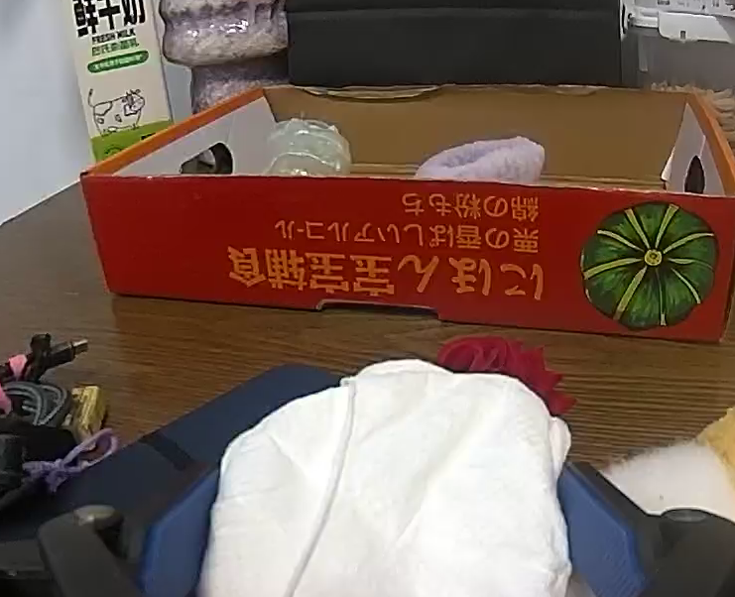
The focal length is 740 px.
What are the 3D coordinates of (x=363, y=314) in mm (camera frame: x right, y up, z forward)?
(-2, -8, 356)

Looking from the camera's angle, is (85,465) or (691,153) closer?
(85,465)

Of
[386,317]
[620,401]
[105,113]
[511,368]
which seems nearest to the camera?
[511,368]

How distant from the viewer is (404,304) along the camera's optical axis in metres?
0.34

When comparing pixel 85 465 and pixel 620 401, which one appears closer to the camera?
pixel 85 465

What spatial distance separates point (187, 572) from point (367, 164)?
1.549 ft

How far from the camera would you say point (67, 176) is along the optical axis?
0.84m

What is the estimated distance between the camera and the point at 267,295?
0.36 m

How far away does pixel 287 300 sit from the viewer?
1.190ft

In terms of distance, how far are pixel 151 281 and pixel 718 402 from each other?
285 mm

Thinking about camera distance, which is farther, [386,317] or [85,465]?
[386,317]

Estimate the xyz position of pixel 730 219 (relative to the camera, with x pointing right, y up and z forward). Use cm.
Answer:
(14.8, 3.3, 27.4)

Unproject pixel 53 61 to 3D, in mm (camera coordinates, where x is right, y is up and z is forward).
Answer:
(-368, 276, 775)

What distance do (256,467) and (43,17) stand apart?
0.80 meters

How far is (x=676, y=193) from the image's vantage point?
0.28m

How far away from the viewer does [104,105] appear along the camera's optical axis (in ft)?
1.88

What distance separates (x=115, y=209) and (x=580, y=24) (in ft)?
1.08

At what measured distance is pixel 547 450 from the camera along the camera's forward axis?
0.14 m

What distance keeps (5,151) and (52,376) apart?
0.66 m

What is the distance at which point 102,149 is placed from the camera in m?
0.59

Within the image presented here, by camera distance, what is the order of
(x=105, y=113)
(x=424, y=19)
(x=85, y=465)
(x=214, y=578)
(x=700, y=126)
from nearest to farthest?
(x=214, y=578) → (x=85, y=465) → (x=700, y=126) → (x=424, y=19) → (x=105, y=113)

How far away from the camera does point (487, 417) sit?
0.14 m

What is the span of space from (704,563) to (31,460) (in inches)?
7.59
